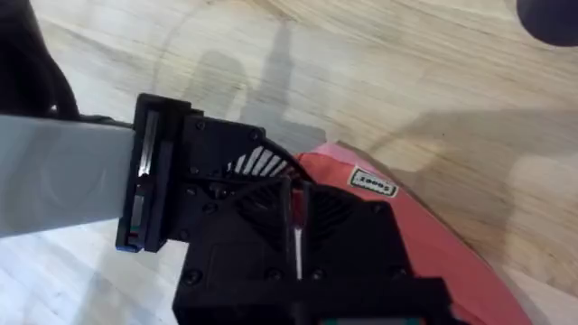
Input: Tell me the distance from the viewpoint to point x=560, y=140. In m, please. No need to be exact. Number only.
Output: 0.25
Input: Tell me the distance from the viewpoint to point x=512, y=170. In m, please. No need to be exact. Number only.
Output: 0.26
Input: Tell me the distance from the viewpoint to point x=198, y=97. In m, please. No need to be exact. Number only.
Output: 0.37
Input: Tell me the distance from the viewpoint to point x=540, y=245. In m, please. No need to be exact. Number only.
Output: 0.26
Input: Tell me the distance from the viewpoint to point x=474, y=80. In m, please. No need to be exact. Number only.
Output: 0.27
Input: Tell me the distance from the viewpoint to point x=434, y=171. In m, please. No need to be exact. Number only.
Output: 0.28
